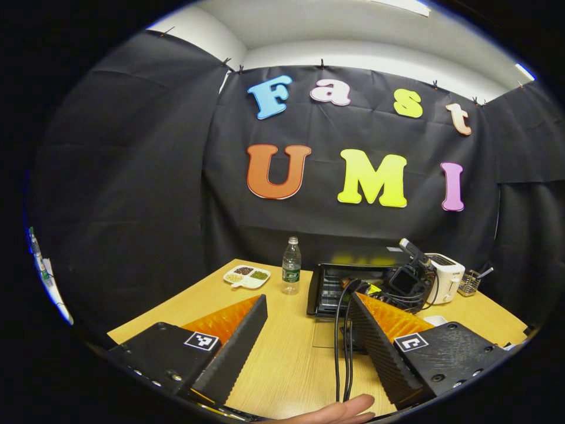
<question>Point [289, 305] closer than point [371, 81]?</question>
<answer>Yes</answer>
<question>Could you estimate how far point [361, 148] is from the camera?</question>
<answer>Somewhere near 79.7 cm.</answer>
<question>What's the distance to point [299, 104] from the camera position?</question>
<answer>Approximately 84.5 cm.</answer>
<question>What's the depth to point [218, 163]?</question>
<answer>Roughly 84.6 cm.</answer>
